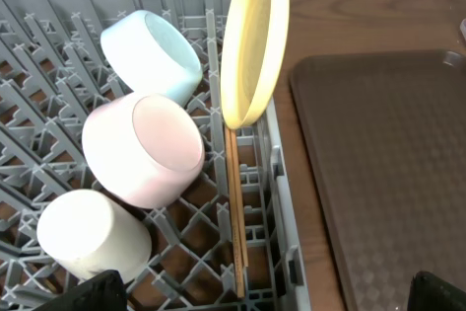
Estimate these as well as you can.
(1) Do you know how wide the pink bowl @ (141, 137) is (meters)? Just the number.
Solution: 0.106
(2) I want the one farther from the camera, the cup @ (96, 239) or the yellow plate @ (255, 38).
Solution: yellow plate
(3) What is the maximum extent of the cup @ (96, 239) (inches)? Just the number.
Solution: 4.0
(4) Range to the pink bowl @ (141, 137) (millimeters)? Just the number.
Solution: 277
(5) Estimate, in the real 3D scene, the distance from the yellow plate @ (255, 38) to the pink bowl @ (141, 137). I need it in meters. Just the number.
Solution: 0.188
